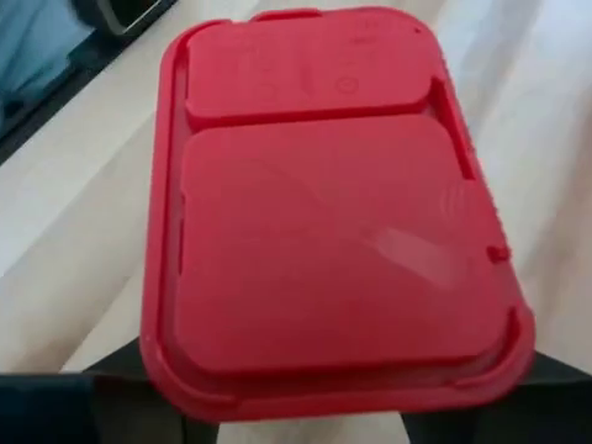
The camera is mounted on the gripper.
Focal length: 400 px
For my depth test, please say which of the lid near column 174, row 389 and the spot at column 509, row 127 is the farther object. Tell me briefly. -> The spot at column 509, row 127, by depth.
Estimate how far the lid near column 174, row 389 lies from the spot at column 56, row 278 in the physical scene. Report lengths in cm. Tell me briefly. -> About 12.8 cm.
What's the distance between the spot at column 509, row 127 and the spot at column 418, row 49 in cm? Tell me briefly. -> Around 14.6 cm.
